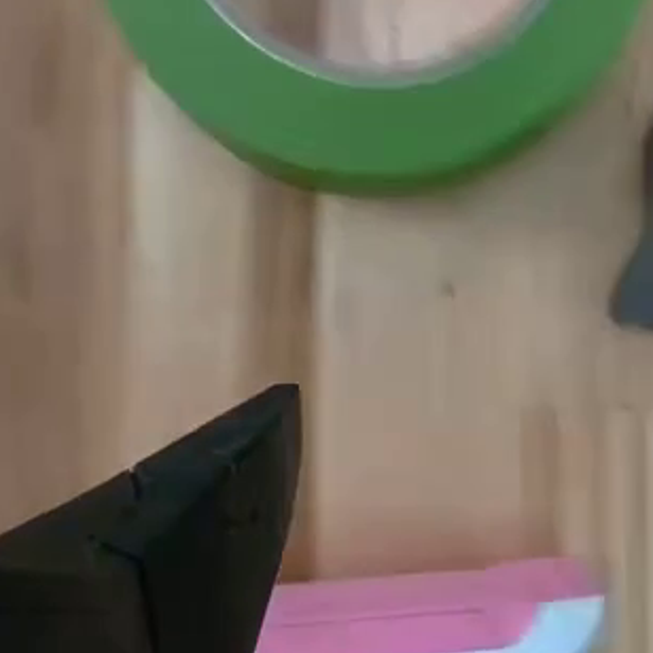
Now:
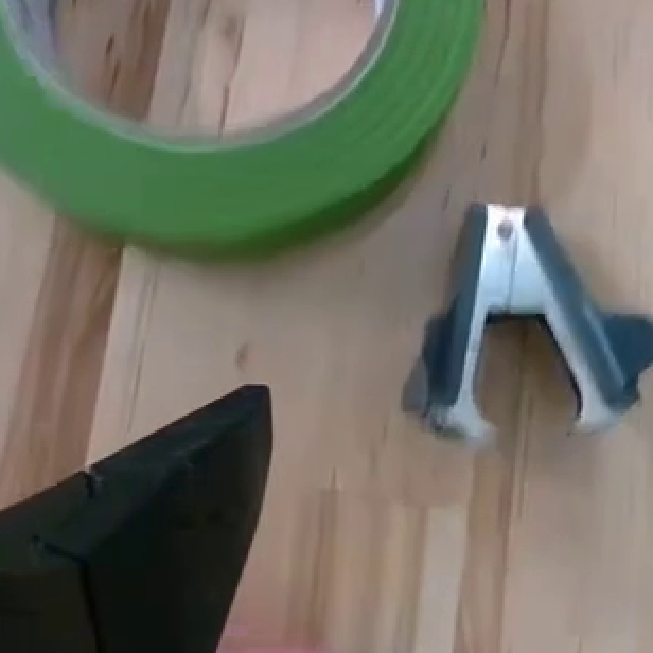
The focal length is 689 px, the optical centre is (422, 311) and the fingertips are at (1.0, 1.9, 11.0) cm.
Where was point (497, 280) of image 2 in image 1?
out of view
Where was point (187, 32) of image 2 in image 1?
out of view
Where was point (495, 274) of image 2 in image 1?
out of view
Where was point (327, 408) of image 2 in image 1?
[536, 328]
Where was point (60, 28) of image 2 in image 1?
out of view
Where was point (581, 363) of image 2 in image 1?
out of view
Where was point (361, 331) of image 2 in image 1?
[559, 251]
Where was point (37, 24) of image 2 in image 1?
out of view
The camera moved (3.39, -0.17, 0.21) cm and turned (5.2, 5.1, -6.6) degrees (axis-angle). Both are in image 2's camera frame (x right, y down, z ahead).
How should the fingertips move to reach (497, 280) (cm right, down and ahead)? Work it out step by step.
Match in image 1: out of view, so can't triangulate
Estimated depth ≈ 15.7 cm
Right of the camera = (x - centre x) × depth / focal length = (497 - 422) × 15.7 / 689 = 1.7 cm
Down from the camera = (y - centre y) × depth / focal length = (280 - 311) × 15.7 / 689 = -0.7 cm
Offset = (right, down, depth) - fingertips = (1.7, -0.7, 15.7) - (1.0, 1.9, 11.0) = (0.7, -2.6, 4.7) cm
If I closed now, would that point be between the fingertips? no
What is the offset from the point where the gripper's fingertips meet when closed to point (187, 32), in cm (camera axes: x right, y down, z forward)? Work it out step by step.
Match in image 1: out of view, so can't triangulate
Estimated depth ≈ 16.9 cm
Right of the camera = (x - centre x) × depth / focal length = (187 - 422) × 16.9 / 689 = -5.8 cm
Down from the camera = (y - centre y) × depth / focal length = (32 - 311) × 16.9 / 689 = -6.8 cm
Offset = (right, down, depth) - fingertips = (-5.8, -6.8, 16.9) - (1.0, 1.9, 11.0) = (-6.8, -8.7, 5.9) cm
If I closed now, would that point be between the fingertips? no
